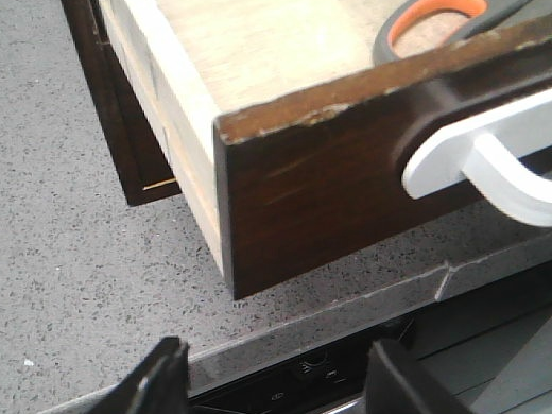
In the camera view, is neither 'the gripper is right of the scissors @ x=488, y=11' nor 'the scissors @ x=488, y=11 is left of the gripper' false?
no

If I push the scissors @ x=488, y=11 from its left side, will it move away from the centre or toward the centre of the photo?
away from the centre

